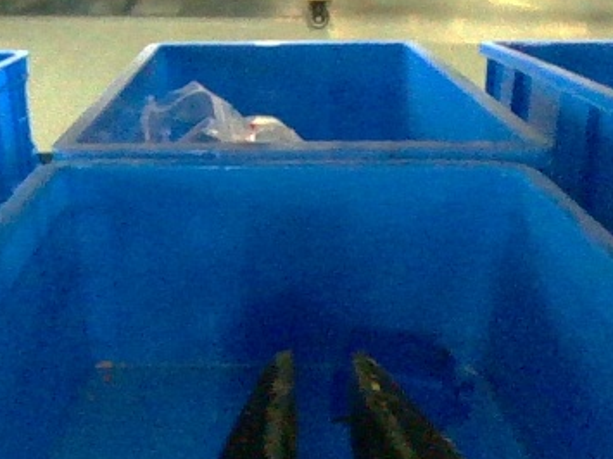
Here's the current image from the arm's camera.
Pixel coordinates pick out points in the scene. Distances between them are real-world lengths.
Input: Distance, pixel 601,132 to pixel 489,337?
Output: 9.4 inches
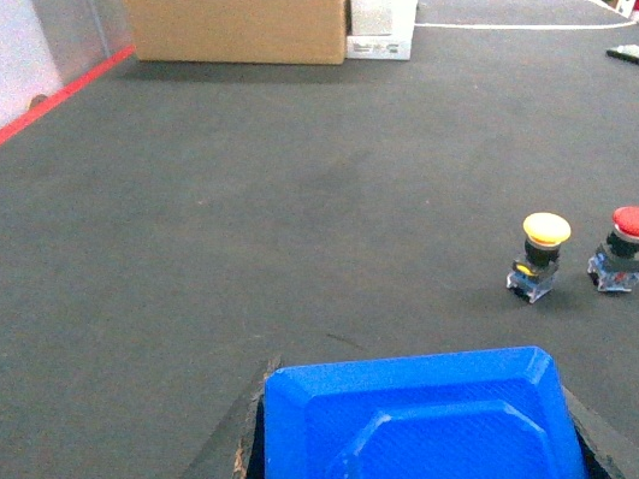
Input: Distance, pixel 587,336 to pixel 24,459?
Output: 17.9 inches
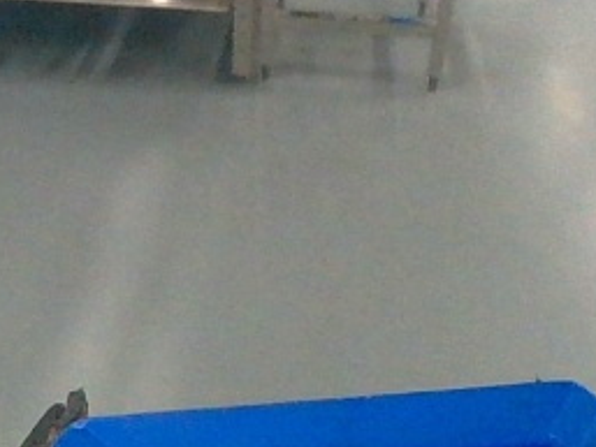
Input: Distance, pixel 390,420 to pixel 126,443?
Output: 0.8 inches
